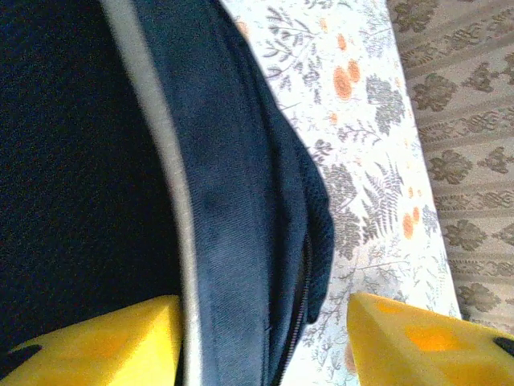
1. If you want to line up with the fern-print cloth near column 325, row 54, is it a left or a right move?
Right.
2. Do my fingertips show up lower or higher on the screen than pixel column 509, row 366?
Higher.
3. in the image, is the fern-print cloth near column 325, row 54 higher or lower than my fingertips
Higher.
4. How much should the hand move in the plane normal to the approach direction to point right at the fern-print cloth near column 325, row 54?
72 mm right; 60 mm up.
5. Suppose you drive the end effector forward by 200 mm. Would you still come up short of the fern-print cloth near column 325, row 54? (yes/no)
Yes.
